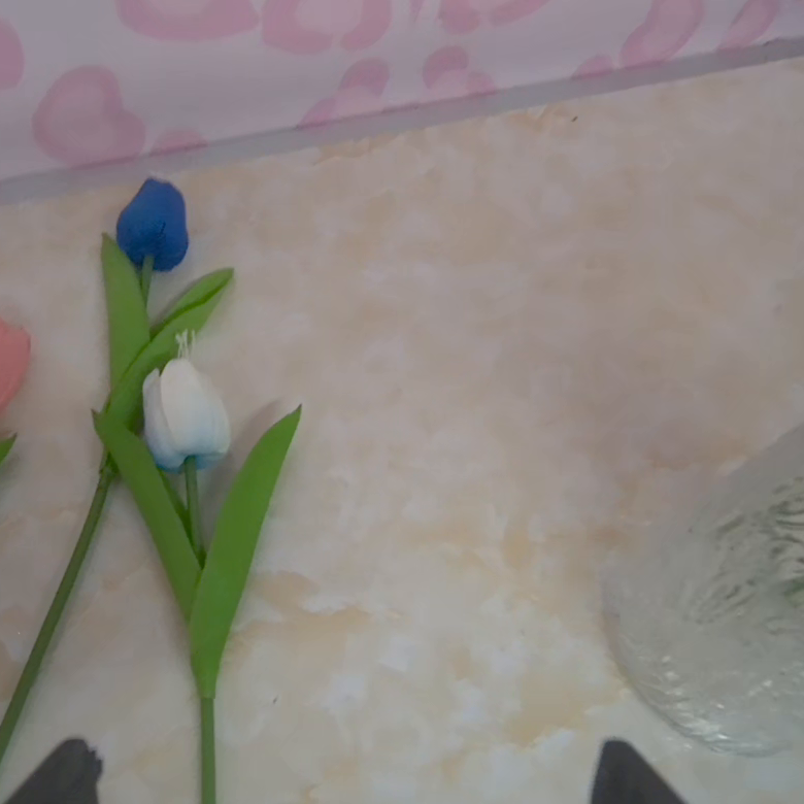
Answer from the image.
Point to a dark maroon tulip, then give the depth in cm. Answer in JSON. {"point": null, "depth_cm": null}
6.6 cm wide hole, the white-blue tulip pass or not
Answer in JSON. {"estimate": true}
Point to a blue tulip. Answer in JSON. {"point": [153, 225]}
